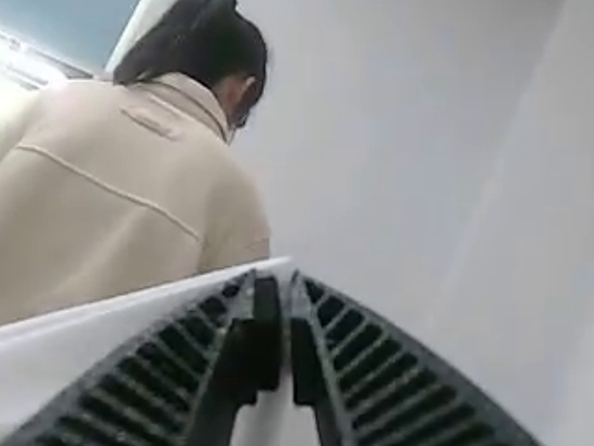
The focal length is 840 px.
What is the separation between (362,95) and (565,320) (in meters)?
0.685

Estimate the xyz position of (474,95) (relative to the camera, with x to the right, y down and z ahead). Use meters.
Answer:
(0.416, -0.297, 1.946)

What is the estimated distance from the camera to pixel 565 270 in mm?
1688

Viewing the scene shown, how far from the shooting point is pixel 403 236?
1896 millimetres

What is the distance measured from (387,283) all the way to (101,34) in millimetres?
964

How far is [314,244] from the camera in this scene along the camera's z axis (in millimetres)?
1911

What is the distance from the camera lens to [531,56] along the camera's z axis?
195.0cm

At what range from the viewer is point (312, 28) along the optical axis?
2016mm

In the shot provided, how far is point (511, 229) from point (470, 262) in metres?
0.109

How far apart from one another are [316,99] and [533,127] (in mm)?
513

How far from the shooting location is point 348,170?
6.358ft

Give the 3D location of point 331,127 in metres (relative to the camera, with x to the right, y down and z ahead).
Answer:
(0.080, -0.224, 1.962)

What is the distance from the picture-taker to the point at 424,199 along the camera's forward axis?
1.909 metres

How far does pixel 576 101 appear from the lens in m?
1.758

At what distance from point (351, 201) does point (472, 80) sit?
0.407m

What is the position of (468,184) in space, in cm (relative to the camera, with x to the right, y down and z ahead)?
(39.0, -8.6, 190.4)

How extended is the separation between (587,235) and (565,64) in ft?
1.234

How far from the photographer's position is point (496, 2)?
6.519 feet
